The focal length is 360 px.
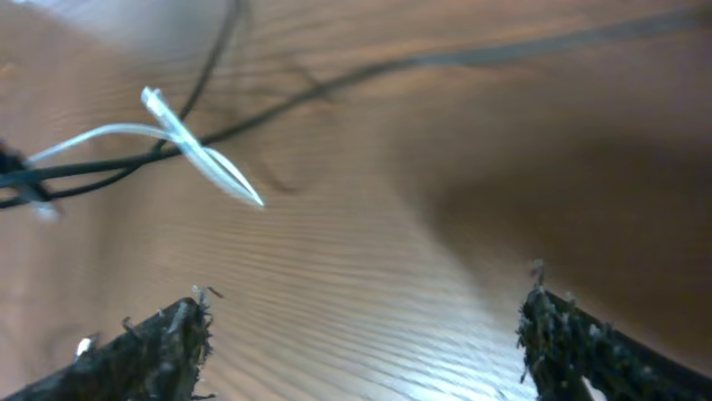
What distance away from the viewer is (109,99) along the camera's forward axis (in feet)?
1.32

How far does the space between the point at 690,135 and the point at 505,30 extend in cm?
8.0

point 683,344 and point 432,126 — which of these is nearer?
point 683,344

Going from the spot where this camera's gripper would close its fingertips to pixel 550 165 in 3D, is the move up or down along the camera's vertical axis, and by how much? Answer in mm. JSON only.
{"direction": "up", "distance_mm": 48}

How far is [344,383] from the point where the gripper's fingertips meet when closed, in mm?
99

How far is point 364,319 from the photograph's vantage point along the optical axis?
17.5cm

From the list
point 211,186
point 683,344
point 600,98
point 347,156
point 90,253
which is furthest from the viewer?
point 90,253

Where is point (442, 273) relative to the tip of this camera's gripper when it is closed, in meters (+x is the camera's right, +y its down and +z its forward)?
(0.039, -0.002, 0.063)

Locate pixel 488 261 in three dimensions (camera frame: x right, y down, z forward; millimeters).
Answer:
(56, 26, 148)

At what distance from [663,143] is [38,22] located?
2.979ft

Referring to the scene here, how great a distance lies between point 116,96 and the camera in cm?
39.2

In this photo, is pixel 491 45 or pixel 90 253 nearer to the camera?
pixel 491 45

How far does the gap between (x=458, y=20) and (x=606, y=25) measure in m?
0.06

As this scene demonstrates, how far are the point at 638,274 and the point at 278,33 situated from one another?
24.1 centimetres

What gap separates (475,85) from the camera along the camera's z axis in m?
0.16

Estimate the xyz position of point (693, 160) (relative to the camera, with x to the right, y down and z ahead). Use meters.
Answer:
(0.112, -0.012, 0.117)

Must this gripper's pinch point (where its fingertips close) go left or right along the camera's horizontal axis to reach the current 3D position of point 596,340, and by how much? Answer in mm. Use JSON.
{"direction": "right", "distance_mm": 46}

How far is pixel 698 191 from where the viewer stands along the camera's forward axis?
0.12m

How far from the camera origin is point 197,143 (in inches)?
11.20

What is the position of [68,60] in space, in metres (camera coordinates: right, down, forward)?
(-0.408, -0.198, 0.513)

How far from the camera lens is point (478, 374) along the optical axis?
14.3 cm

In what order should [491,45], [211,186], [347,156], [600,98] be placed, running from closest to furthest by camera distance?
[600,98], [491,45], [347,156], [211,186]

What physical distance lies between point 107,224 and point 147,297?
112mm

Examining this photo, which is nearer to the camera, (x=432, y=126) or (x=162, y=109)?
(x=432, y=126)

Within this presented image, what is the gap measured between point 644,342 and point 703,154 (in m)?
0.06

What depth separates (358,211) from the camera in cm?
18.8

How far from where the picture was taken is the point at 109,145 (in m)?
0.38
